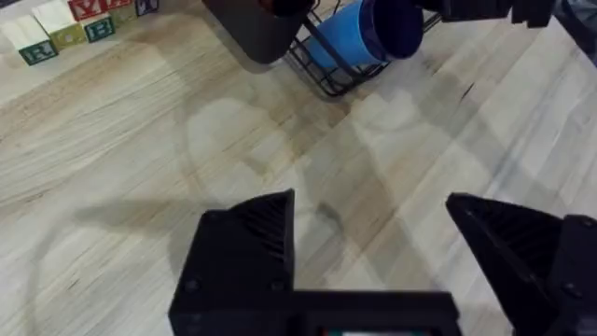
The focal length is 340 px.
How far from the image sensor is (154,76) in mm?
379

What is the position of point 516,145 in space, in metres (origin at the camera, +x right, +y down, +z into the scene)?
(0.361, -0.043, 0.555)

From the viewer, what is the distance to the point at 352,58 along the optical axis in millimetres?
382

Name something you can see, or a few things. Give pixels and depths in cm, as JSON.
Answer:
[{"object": "bare table", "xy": [140, 140], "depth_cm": 35.7}]

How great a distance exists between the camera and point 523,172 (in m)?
0.55

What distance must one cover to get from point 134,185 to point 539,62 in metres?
0.72

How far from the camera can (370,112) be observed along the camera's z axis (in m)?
0.47

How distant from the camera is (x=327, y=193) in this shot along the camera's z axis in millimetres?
416

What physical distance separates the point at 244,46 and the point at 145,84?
117 millimetres

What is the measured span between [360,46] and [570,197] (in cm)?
48.0

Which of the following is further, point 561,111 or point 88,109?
point 561,111

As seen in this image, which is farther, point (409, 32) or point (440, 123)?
point (440, 123)

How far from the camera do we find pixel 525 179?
0.54 meters

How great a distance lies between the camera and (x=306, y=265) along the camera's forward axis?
1.262 feet

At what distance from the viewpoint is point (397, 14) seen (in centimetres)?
35.7

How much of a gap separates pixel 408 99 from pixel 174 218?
0.36 metres

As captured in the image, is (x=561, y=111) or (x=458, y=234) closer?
(x=458, y=234)

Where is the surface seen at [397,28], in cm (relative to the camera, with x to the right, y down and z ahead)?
(10.8, -15.2, 36.1)
